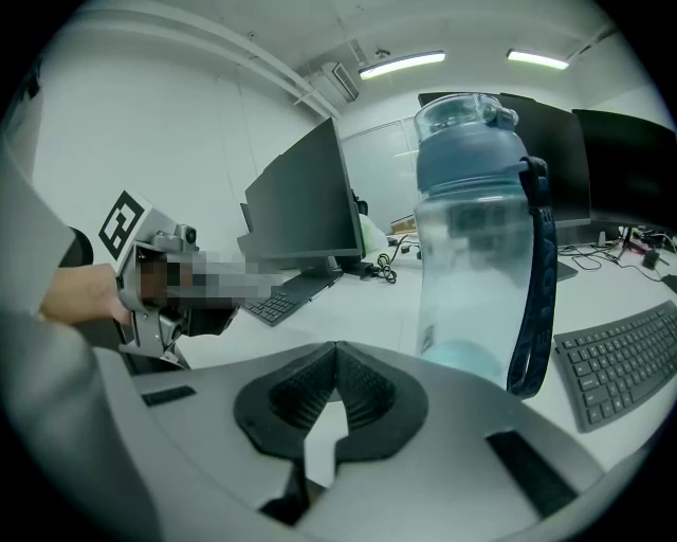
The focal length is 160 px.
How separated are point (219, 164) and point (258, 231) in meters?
1.023

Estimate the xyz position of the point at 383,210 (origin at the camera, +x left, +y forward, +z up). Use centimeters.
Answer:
(-77.9, 266.7, 99.3)

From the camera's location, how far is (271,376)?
6.2 centimetres

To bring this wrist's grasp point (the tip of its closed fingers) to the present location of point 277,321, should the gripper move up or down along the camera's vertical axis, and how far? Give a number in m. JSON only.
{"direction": "down", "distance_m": 0.080}

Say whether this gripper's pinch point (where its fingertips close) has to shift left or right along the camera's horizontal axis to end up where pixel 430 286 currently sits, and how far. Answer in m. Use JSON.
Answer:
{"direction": "right", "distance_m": 0.067}

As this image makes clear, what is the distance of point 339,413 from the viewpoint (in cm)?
14.7

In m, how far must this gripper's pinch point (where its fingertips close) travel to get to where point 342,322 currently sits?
0.226

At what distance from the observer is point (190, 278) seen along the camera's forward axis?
9.0 cm

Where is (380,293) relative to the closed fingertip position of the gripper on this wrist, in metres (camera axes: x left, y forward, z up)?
(-0.112, 0.290, -0.016)

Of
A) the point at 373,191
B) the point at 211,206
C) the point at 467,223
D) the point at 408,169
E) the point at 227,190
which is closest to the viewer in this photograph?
the point at 467,223

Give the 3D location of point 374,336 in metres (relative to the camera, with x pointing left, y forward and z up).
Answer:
(-0.063, 0.263, -0.122)

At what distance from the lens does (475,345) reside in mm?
70

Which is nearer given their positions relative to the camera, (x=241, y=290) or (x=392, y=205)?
(x=241, y=290)

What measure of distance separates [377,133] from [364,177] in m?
0.803

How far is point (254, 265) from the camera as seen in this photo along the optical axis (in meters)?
0.933

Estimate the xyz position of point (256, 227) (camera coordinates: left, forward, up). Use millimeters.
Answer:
(362, 644, 173)

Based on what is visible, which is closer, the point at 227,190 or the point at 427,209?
the point at 427,209

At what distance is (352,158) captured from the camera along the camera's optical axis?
2563mm

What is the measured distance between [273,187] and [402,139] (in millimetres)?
2746

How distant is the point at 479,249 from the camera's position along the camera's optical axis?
6.1cm

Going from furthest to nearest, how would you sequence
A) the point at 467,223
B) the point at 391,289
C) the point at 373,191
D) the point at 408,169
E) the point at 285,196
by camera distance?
the point at 373,191 → the point at 408,169 → the point at 285,196 → the point at 391,289 → the point at 467,223

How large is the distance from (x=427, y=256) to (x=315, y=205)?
0.348 meters

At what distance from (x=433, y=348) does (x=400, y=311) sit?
222 mm

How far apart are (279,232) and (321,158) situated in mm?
294

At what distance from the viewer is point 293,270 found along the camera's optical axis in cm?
79.7

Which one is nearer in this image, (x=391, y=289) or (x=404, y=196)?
(x=391, y=289)

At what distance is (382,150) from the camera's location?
2311 mm
